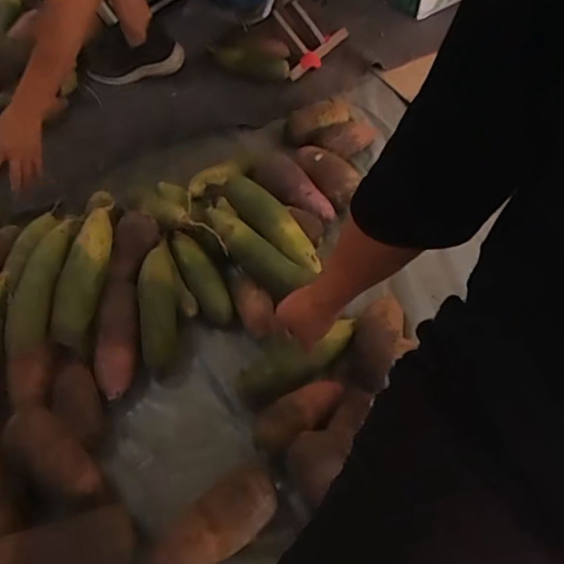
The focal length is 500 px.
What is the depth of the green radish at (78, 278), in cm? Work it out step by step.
Edge pixels: (103, 206), (62, 344)
Real size ≈ 21.0 cm
Size in pixels = √((103 − 62)² + (344 − 206)²) = 144 px
Depth = focal length × real size ÷ size in pixels = 500 × 21.0 ÷ 144 = 72.9 cm
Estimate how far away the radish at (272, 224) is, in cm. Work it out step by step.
Edge pixels: (226, 182), (320, 266)
Real size ≈ 20.1 cm
Size in pixels = √((320 − 226)² + (266 − 182)²) = 126 px
Depth = focal length × real size ÷ size in pixels = 500 × 20.1 ÷ 126 = 79.8 cm
